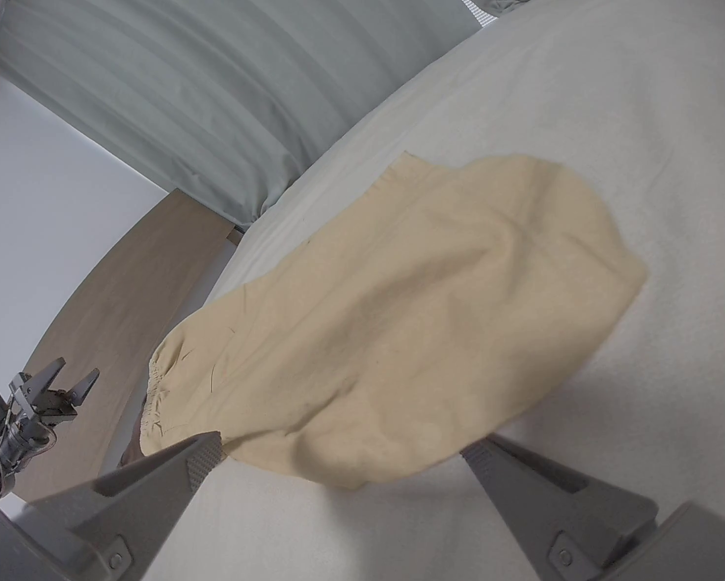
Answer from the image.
Question: From where the camera is, is the point at (308, 179) the more distant one compared to the point at (239, 194)?
Answer: no

Question: Tell me: the point at (486, 94) or the point at (362, 541), which is nearer the camera? Answer in a sentence.
Answer: Between the point at (486, 94) and the point at (362, 541), the one more in the foreground is the point at (362, 541).

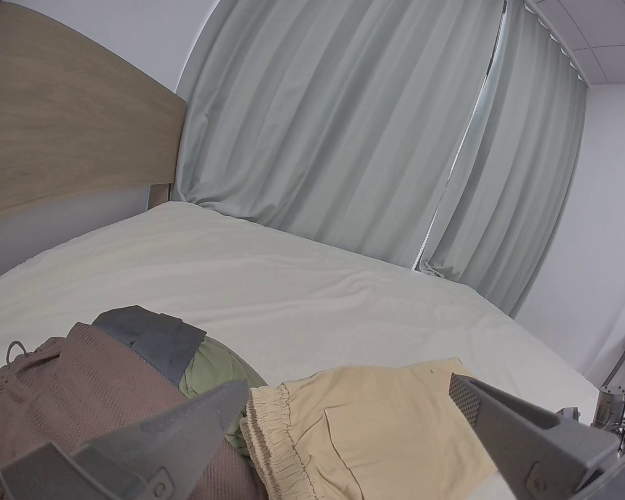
Question: From where the camera is, is the point at (436, 133) the more distant one compared to the point at (411, 354)?
Answer: yes

Question: Tell me: the point at (480, 93) or the point at (534, 265), which is nearer the camera? Answer in a sentence.
Answer: Between the point at (480, 93) and the point at (534, 265), the one more in the foreground is the point at (480, 93).

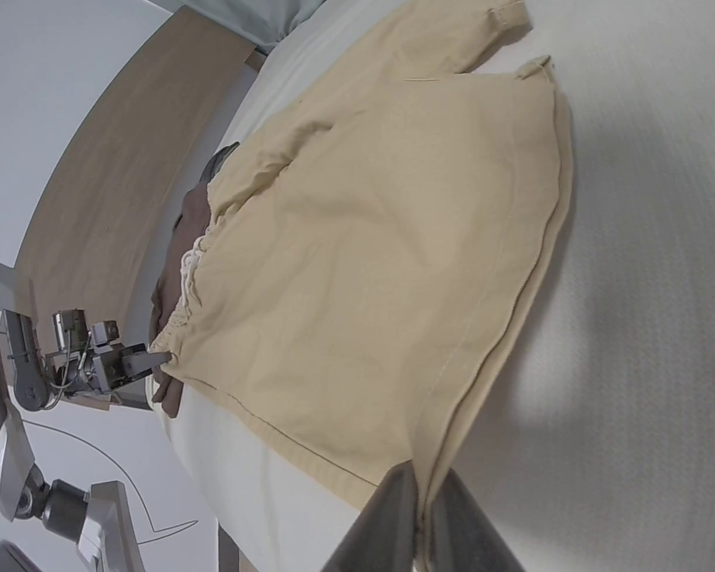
Question: From where the camera is, is the point at (204, 143) the more distant one compared to the point at (592, 216)?
Answer: yes

Question: Tell me: the point at (280, 192) or the point at (211, 459), which is nearer the camera? Answer in a sentence.
Answer: Between the point at (280, 192) and the point at (211, 459), the one more in the foreground is the point at (280, 192).

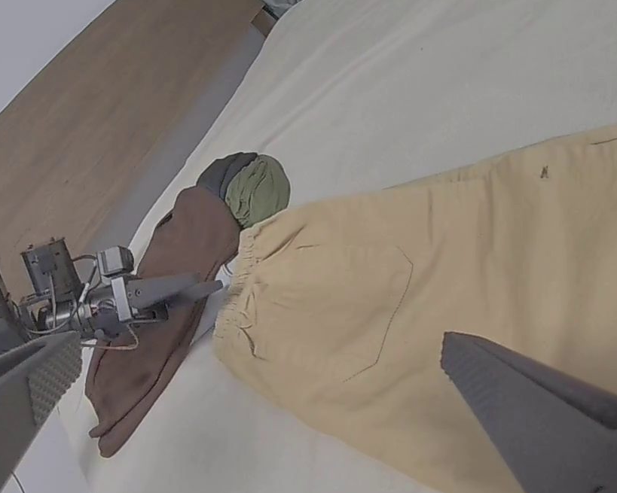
Question: From where the camera is, is the point at (82, 403) the more distant one compared to the point at (138, 415)?
Answer: yes

Question: Tell me: the point at (157, 289) or the point at (178, 11), which is nearer the camera? Answer in a sentence.
Answer: Between the point at (157, 289) and the point at (178, 11), the one more in the foreground is the point at (157, 289).

